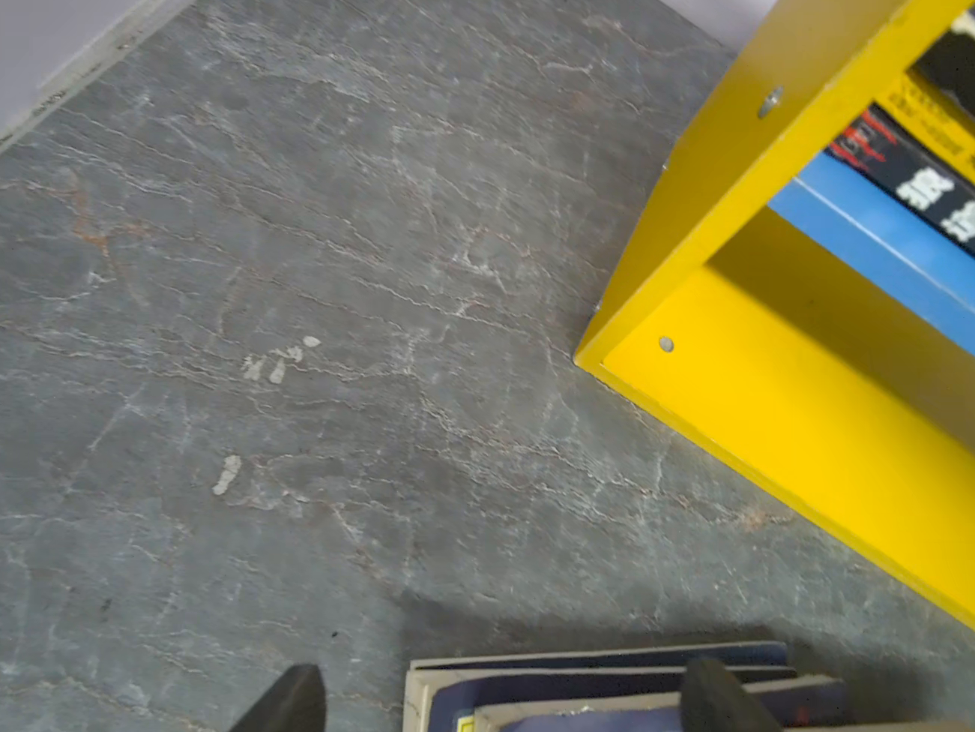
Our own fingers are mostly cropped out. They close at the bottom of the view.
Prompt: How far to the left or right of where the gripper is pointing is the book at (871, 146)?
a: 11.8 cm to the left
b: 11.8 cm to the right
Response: b

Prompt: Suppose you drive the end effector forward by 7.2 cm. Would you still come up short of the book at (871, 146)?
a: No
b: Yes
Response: b

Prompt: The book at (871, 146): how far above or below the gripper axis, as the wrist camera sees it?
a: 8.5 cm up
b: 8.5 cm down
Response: a

